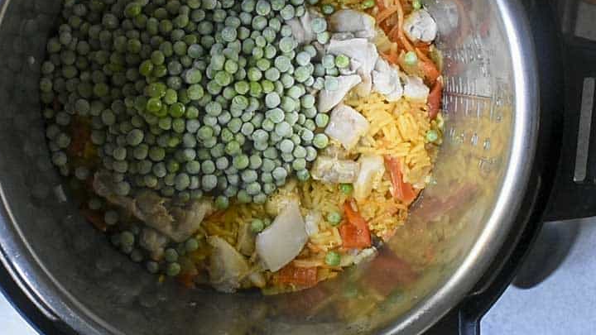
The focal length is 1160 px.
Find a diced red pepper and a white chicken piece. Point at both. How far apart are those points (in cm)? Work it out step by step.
Diced red pepper: at (354, 229), depth ≈ 63.6 cm
White chicken piece: at (282, 238), depth ≈ 62.9 cm
Difference in the image plane ≈ 4.0 cm
Depth difference = 63.6 - 62.9 = 0.7 cm
Total distance = √(difference in the image plane² + depth difference²) = √(4.0² + 0.7²) = 4.1 cm
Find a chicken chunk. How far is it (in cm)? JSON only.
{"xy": [171, 216], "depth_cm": 63.0}
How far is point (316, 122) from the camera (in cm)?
63.6
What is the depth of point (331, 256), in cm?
63.1
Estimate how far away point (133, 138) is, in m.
0.619
